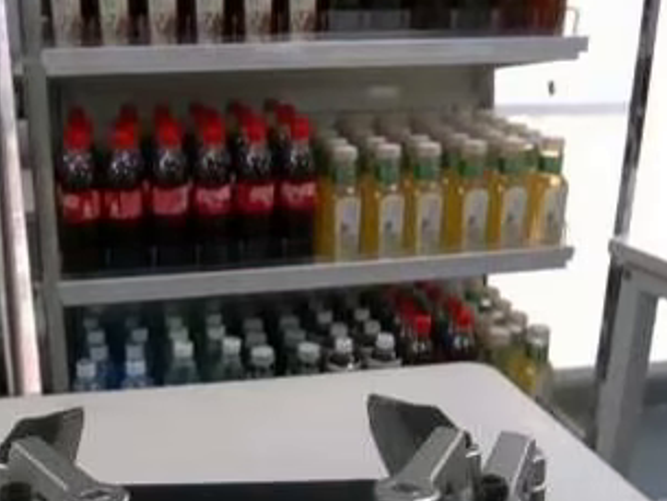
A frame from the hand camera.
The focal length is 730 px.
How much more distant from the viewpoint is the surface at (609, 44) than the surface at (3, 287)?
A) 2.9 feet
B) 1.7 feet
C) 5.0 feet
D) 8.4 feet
A) 2.9 feet
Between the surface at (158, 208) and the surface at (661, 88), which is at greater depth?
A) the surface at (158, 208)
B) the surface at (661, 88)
B) the surface at (661, 88)
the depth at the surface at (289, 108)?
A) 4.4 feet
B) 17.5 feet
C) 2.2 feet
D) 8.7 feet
A) 4.4 feet
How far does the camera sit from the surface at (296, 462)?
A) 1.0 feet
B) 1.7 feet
B) 1.7 feet
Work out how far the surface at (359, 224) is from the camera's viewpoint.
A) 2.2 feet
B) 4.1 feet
B) 4.1 feet
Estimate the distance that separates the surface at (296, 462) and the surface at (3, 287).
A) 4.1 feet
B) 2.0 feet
B) 2.0 feet
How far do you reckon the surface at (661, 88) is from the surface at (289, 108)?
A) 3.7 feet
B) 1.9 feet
A) 3.7 feet
